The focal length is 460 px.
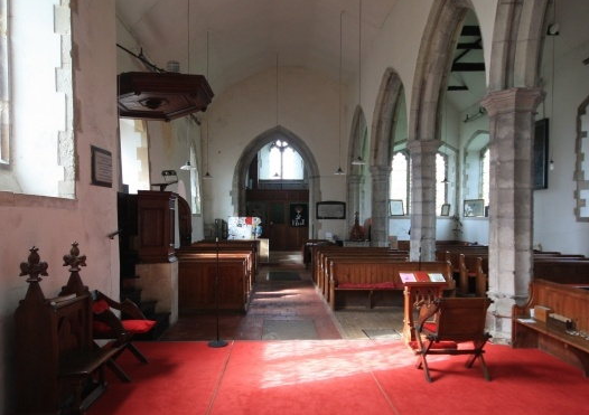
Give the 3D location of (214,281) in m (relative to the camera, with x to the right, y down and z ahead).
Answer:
(-1.15, 1.06, 6.61)

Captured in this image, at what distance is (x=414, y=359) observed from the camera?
426cm

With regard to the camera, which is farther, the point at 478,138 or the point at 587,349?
the point at 478,138

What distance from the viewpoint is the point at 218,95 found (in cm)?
1569

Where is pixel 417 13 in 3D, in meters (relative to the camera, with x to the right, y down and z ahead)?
(2.14, -3.39, 8.30)

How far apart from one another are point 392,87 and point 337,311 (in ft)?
20.4

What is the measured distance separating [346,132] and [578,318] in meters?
12.2

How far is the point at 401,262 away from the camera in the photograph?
7.16 metres

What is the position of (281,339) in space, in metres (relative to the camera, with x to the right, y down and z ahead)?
(-0.15, 1.47, 5.11)

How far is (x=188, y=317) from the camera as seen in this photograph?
6.43 metres

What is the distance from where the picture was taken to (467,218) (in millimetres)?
15882

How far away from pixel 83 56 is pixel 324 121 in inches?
497

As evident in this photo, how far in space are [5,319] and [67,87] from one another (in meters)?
1.93

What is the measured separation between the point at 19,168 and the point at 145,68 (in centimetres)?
577

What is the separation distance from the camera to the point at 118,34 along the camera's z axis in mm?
7495

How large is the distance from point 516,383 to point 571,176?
803 centimetres

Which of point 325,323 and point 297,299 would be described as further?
point 297,299

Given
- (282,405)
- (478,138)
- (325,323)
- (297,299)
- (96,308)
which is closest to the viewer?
(282,405)

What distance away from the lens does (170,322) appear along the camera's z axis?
5.85 m

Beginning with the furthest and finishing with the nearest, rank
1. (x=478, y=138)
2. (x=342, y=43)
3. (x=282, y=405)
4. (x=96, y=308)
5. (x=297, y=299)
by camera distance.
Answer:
(x=478, y=138), (x=342, y=43), (x=297, y=299), (x=96, y=308), (x=282, y=405)

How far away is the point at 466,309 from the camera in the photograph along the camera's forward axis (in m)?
3.85

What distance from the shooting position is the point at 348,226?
1588 centimetres

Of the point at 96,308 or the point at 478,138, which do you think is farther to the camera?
the point at 478,138
